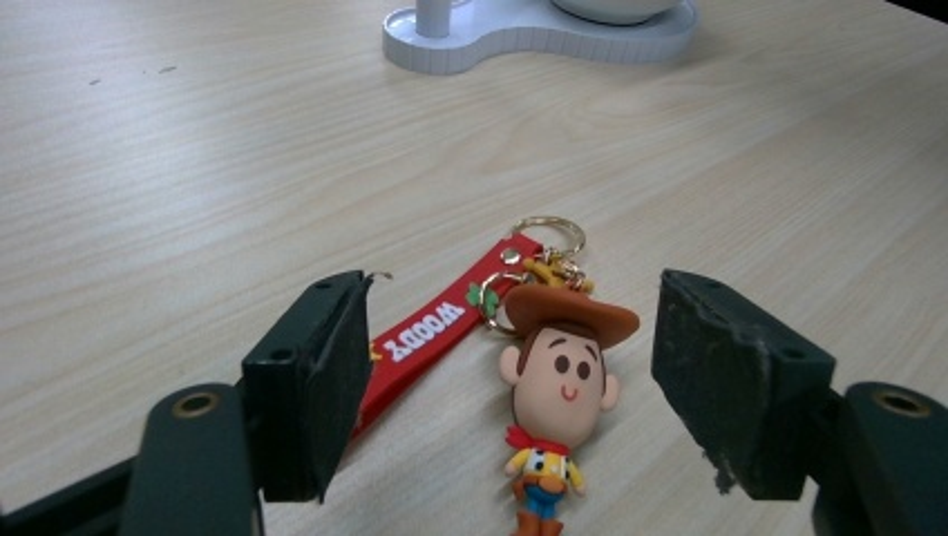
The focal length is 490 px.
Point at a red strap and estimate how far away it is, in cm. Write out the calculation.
Position in the image: (423, 338)
Edges: (419, 310), (452, 346)
Apparent size = sqrt((452 - 419)^2 + (346 - 310)^2) = 49 px
Physical size ≈ 1.6 cm
Distance from the camera = focal length * physical size / apparent size = 490 * 1.6 / 49 = 16.0 cm
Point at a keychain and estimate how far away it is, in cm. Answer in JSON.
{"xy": [566, 327], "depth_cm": 13.8}
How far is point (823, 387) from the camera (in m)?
0.066
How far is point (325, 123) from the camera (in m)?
0.233
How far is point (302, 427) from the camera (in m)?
0.067
